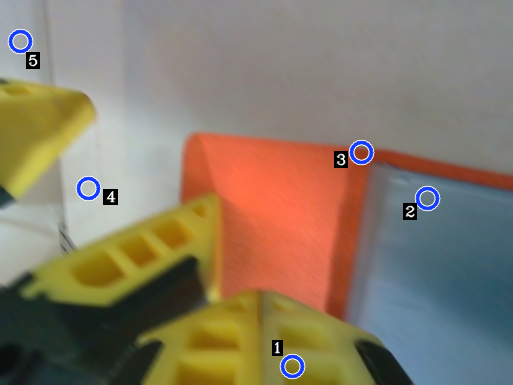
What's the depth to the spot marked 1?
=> 5.9 centimetres
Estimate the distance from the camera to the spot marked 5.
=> 47.3 centimetres
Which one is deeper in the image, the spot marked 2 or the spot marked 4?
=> the spot marked 4
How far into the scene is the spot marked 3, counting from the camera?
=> 11.8 centimetres
